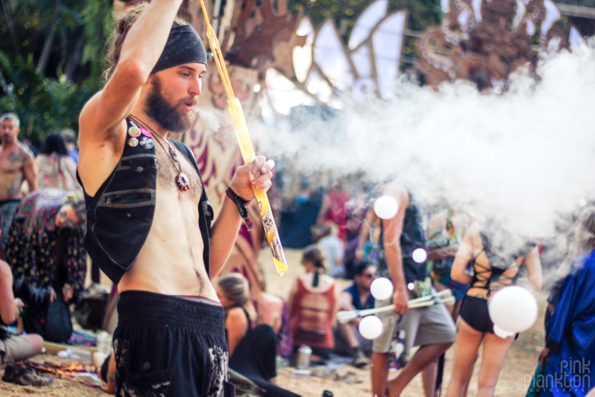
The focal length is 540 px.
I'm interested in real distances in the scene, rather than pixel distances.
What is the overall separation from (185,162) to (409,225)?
2304 mm

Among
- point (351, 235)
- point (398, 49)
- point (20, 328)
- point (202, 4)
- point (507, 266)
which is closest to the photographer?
point (202, 4)

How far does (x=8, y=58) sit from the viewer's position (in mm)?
12836

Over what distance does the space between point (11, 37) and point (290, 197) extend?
1078 cm

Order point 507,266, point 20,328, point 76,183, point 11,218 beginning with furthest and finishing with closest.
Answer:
point 76,183 → point 11,218 → point 20,328 → point 507,266

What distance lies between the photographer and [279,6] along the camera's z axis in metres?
5.52

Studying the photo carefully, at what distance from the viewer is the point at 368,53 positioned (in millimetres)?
13547

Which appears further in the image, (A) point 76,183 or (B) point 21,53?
(B) point 21,53

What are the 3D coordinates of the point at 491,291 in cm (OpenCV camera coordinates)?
(122, 59, 340)

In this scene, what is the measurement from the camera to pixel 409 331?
369 cm

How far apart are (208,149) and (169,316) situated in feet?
11.6

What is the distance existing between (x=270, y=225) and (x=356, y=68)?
12.0 metres

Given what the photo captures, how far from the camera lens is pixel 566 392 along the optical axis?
9.98 feet

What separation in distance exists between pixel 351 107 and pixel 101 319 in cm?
492

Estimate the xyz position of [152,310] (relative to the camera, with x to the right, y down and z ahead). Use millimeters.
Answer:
(-428, 332, 1585)

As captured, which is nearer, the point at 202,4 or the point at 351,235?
the point at 202,4

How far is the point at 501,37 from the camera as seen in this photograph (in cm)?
1200

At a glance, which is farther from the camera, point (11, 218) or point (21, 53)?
point (21, 53)

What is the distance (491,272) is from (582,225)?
1.99 ft

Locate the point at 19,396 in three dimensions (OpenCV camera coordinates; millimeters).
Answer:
(-1762, 1258, 3410)

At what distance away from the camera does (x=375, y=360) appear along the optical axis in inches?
148

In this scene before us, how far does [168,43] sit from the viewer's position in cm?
172

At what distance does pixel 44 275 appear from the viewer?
484 cm
